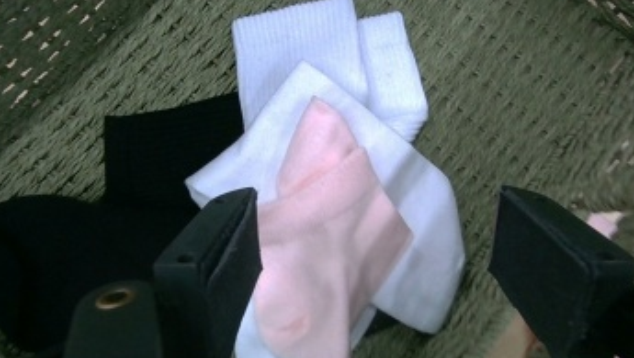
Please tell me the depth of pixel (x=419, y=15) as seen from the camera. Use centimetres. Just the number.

24.4

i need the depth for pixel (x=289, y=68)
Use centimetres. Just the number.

21.9

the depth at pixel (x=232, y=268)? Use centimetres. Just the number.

8.2

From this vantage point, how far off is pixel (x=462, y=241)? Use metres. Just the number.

0.203

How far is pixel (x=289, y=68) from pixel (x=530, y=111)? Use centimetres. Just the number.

14.6

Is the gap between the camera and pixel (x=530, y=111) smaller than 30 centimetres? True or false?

True.

